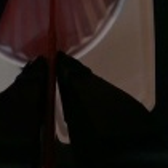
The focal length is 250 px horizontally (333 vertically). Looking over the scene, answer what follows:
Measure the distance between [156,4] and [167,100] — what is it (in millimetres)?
149

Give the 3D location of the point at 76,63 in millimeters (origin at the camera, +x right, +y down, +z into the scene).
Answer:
(-4, -8, 122)

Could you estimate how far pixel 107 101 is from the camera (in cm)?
9.2

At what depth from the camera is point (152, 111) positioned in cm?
43.6

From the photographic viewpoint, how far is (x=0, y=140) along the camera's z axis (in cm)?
7.3

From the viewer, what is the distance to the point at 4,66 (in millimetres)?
312

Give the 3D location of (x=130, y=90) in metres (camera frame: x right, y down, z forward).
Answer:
(0.067, 0.006, 0.396)

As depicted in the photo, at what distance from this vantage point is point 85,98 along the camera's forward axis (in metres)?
0.095

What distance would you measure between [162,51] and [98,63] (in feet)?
0.299

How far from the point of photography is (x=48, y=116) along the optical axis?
110mm

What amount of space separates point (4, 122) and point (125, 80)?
0.314m

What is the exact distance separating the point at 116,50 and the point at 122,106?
26.1cm

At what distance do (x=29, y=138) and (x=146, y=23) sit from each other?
0.280m

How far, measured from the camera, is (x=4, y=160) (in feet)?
0.232

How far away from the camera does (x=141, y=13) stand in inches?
12.67

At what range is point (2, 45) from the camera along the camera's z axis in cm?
17.6

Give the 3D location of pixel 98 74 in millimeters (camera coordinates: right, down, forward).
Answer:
(19, -11, 361)
